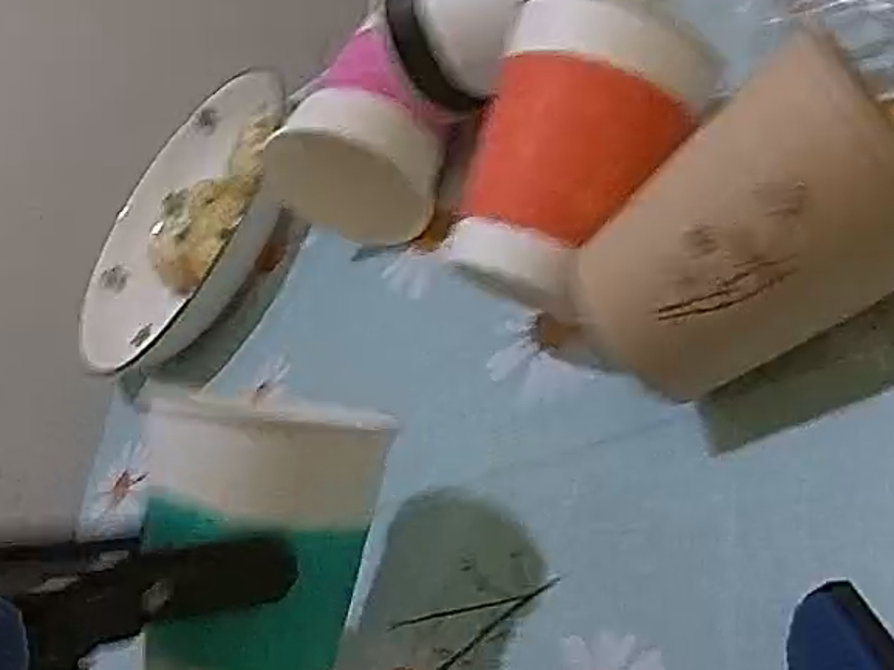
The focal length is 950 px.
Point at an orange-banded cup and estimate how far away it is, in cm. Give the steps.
Pixel: (605, 87)
Endpoints: (479, 283), (648, 0)
Size in pixels = √((648 − 479)² + (283 − 0)²) = 330 px
True size ≈ 9.9 cm
Distance = focal length × true size ÷ size in pixels = 950 × 9.9 ÷ 330 = 28.5 cm
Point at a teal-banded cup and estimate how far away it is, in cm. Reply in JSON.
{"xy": [226, 464], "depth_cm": 23.5}
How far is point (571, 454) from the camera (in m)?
0.284
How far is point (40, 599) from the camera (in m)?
0.177
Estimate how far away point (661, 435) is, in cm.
26.2
